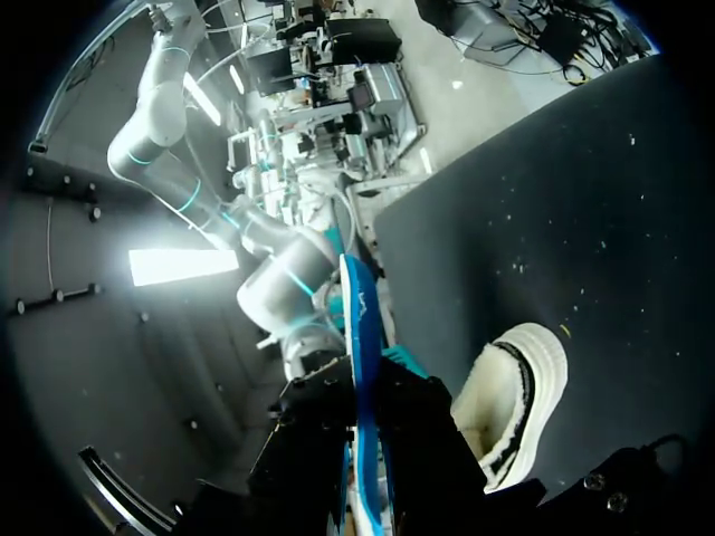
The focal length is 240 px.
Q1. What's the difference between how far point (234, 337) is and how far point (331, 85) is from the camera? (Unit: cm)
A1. 73 cm

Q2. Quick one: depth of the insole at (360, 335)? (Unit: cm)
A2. 9 cm

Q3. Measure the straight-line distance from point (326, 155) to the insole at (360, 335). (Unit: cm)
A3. 380 cm

